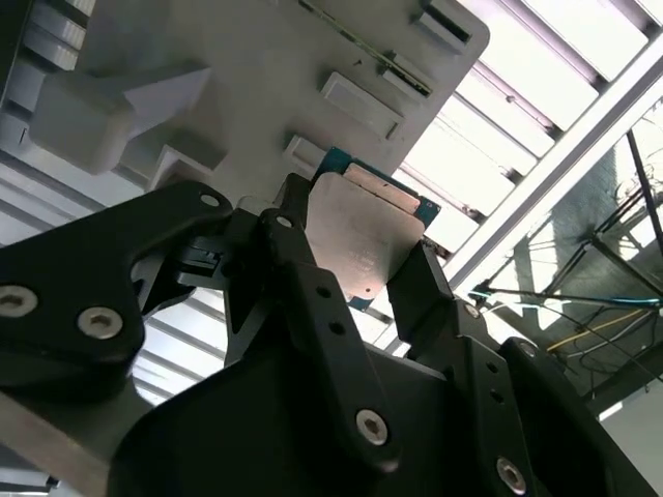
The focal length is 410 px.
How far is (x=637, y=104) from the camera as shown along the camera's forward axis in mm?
277

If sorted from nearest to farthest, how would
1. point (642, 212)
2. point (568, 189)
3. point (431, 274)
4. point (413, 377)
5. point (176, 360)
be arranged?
1. point (413, 377)
2. point (431, 274)
3. point (568, 189)
4. point (176, 360)
5. point (642, 212)

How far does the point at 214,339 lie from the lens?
1.234 feet

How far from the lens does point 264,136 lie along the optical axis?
283 mm

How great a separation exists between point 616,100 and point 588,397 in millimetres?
1207

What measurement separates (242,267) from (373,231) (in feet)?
0.18

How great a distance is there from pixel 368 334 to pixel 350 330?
0.30 metres

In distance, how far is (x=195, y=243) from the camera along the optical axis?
0.10 m

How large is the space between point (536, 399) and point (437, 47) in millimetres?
227

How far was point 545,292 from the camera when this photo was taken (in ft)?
4.28

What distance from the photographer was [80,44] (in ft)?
0.86

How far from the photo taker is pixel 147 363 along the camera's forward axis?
389mm

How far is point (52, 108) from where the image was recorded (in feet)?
0.47

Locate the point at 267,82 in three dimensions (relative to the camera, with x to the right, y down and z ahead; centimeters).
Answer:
(-4.1, -10.7, 26.7)

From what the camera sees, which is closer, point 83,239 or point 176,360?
point 83,239

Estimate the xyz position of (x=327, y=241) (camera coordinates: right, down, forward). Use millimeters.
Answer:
(-1, -1, 148)

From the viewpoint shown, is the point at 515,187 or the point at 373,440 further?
the point at 515,187
